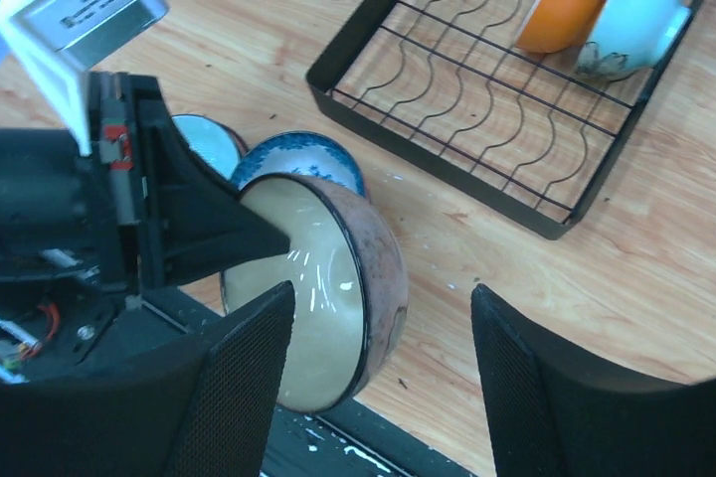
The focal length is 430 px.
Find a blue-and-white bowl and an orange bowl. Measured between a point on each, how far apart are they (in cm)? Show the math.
Blue-and-white bowl: at (301, 153), depth ≈ 37.6 cm
Orange bowl: at (559, 20), depth ≈ 38.4 cm
Difference in the image plane ≈ 26.1 cm
Depth difference = 38.4 - 37.6 = 0.8 cm
Straight-line distance = sqrt(difference in the image plane^2 + depth difference^2) = sqrt(26.1^2 + 0.8^2) = 26.1 cm
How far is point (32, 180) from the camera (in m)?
0.178
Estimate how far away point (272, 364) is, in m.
0.118
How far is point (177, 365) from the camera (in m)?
0.078
